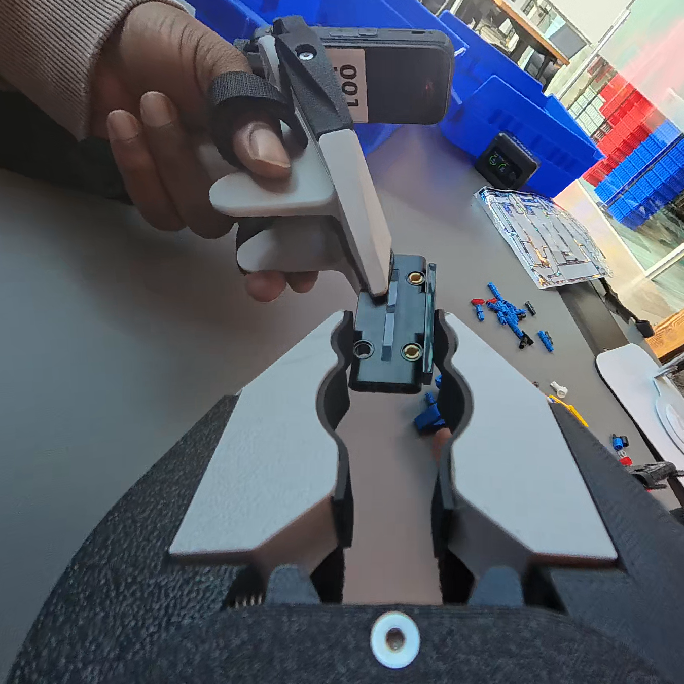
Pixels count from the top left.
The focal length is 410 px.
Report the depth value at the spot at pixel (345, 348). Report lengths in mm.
Approximately 125 millimeters.
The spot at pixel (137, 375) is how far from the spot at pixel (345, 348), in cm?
Approximately 11.5 centimeters.
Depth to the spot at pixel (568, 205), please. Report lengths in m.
Approximately 3.576 meters.
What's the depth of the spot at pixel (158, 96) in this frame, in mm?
Approximately 186 millimeters.
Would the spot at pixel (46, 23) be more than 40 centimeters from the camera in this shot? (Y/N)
N.
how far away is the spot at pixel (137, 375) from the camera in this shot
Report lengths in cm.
Approximately 19.5 centimeters.
